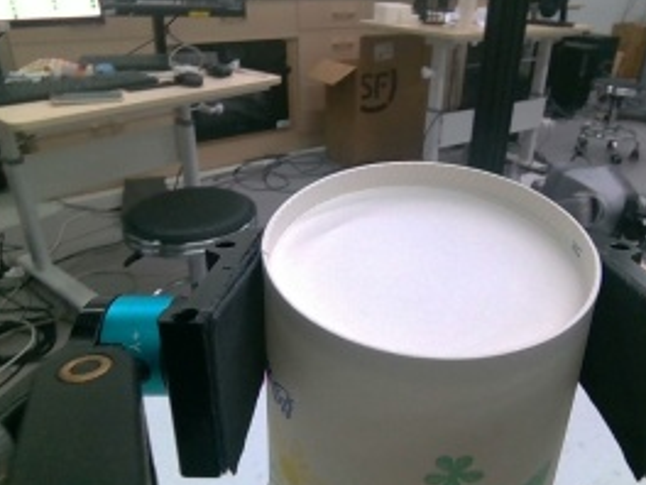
Which lies at the greater depth: the desk at (91, 111) or the cardboard box at (375, 89)?
=> The cardboard box
Seen from the camera, which is farther off, pixel (331, 162) or pixel (625, 126)?
=> Pixel (625, 126)
I'd like to know the distance between the cardboard box at (375, 89) and the desk at (91, 111).
=> 1.51 meters
Please tell me the depth of pixel (18, 3) as seen from the camera.
=> 1.44 meters
